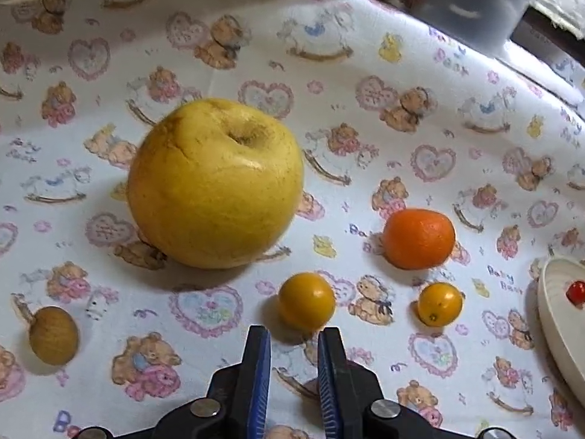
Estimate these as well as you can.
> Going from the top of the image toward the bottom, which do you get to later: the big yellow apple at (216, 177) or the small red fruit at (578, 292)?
the small red fruit
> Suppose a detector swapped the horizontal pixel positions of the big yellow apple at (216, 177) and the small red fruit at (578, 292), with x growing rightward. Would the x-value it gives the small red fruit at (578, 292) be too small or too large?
too small
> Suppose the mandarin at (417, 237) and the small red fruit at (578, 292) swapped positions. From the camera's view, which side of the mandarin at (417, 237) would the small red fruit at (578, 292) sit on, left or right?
left
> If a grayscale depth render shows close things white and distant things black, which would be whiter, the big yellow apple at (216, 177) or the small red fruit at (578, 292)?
the big yellow apple
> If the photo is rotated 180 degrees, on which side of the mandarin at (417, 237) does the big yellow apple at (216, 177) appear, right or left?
right
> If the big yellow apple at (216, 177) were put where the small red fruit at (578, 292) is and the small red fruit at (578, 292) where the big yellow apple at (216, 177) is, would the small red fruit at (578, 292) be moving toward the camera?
yes
